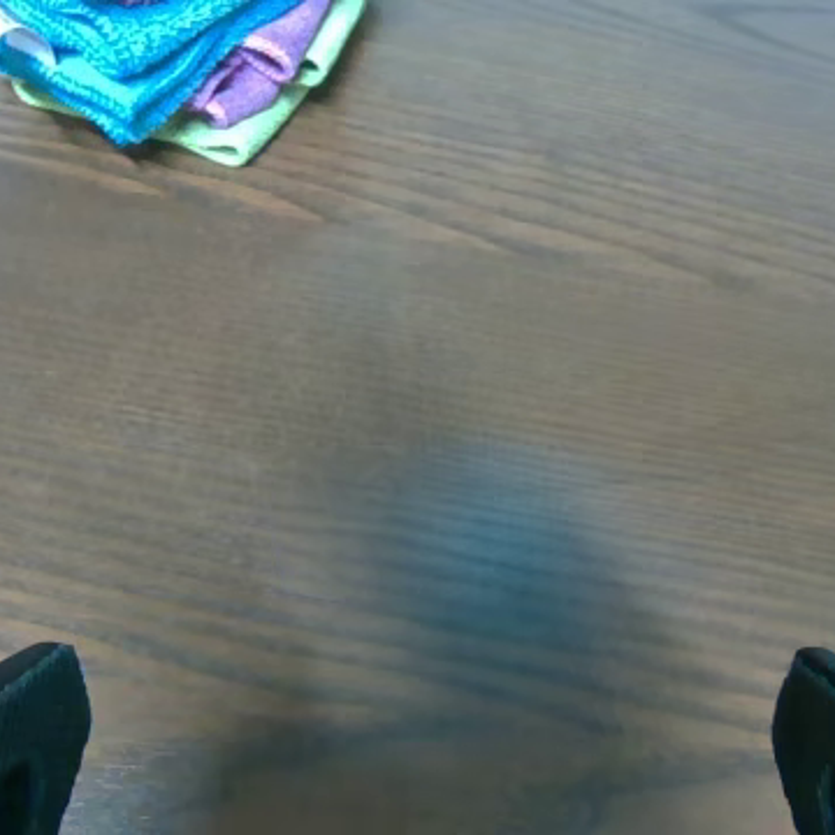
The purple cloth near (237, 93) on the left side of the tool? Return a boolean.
True
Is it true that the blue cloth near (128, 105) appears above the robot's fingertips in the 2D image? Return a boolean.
True.
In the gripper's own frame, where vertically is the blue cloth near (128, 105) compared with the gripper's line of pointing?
5.6 centimeters up.
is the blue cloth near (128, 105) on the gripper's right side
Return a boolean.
False
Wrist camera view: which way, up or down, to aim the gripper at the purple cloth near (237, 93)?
Shift up, then it points at the purple cloth near (237, 93).
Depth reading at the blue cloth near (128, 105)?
Estimated at 26.0 centimeters.
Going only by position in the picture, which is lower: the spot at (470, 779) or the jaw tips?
The spot at (470, 779) is lower in the picture.
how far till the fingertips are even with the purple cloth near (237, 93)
Close to 24.9 centimeters.
